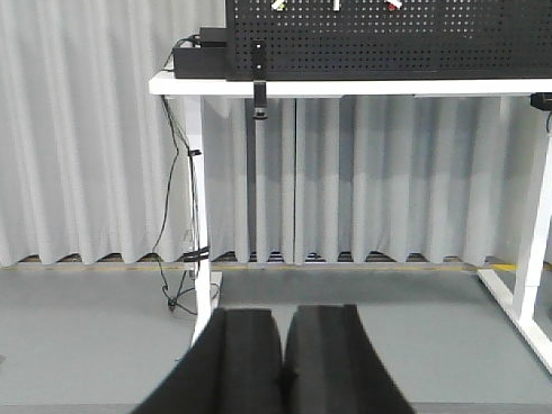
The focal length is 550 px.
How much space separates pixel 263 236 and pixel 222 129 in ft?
1.443

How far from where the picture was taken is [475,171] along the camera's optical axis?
2.075m

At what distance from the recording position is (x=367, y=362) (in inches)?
3.85

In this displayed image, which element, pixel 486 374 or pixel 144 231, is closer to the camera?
pixel 486 374

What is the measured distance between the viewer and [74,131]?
2.031 meters

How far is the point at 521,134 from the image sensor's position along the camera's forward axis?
2025 mm

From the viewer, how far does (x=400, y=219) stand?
2142 mm

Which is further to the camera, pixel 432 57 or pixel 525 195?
pixel 525 195

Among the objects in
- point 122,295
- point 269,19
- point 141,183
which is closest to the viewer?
point 269,19

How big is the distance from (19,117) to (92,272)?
636 millimetres

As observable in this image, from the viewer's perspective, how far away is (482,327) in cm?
182.5

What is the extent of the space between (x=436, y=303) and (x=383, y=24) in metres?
1.094

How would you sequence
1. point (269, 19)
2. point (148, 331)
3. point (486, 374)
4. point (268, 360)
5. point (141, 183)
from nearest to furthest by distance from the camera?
point (268, 360), point (269, 19), point (486, 374), point (148, 331), point (141, 183)

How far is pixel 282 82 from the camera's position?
1282 mm

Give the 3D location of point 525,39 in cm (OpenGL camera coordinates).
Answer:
(57.2, 38.4, -127.0)

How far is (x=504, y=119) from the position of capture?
6.527 ft

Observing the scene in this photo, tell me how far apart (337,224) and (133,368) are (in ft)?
3.059

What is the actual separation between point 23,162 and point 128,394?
1.031 meters

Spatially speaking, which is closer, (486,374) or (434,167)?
(486,374)

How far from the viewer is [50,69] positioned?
1956mm

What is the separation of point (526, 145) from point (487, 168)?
162mm

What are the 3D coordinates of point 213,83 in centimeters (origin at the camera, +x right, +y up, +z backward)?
(-14.4, 28.5, -128.1)

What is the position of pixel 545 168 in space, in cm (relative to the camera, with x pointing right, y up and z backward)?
(78.5, 11.3, -161.2)
